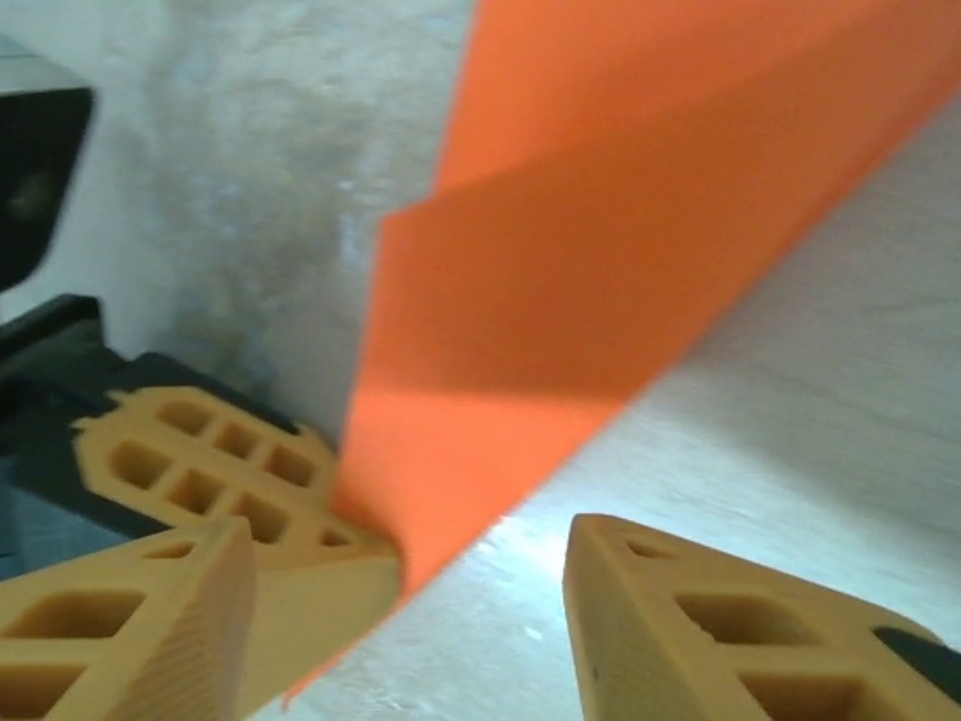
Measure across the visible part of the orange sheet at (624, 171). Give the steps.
Physical span ≈ 6.5 cm
Edge pixels: (476, 18), (741, 292)
Span in pixels = √((741 - 476)² + (292 - 18)²) = 381 px
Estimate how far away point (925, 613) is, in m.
0.10
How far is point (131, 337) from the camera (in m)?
0.20
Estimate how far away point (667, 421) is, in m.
0.11
